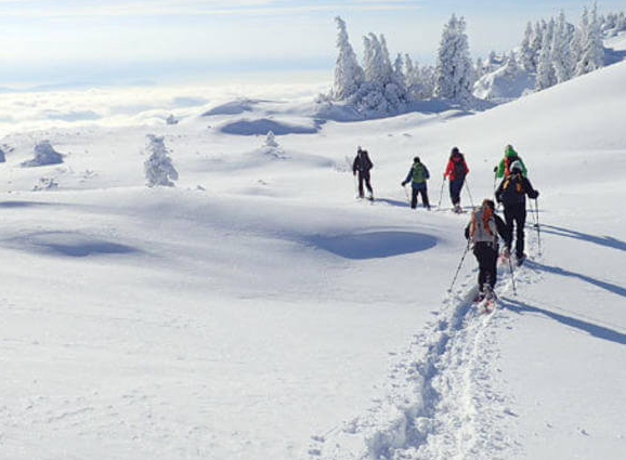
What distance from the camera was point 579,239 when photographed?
15.1 m

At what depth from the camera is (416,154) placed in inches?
1729

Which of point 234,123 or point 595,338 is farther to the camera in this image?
point 234,123

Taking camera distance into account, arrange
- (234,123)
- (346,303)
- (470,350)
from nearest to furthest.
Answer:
(470,350)
(346,303)
(234,123)

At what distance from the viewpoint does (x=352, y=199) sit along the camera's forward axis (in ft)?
87.7

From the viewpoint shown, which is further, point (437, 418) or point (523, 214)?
point (523, 214)

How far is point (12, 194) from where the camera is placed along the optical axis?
18681 millimetres

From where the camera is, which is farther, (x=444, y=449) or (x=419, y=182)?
(x=419, y=182)

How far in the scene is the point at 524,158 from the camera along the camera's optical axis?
32.0 meters

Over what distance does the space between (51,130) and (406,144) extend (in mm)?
49724

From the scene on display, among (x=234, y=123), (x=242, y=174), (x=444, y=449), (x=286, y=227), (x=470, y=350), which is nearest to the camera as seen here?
(x=444, y=449)

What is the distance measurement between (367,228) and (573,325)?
6.18m

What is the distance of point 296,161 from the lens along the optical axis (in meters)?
48.1

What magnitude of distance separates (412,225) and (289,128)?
208 ft

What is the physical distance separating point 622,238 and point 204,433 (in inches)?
491

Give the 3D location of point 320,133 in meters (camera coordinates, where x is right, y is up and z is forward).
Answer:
(0.89, 11.73, 75.14)

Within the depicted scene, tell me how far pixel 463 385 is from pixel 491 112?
45.6m

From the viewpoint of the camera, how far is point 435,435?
6643mm

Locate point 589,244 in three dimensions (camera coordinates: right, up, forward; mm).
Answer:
(6689, -345, 14581)

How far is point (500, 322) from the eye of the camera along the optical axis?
10504mm

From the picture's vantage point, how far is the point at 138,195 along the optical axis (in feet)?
58.0

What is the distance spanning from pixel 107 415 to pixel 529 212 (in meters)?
15.5

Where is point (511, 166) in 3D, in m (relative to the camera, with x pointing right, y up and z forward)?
(4.71, 1.51, 14.35)
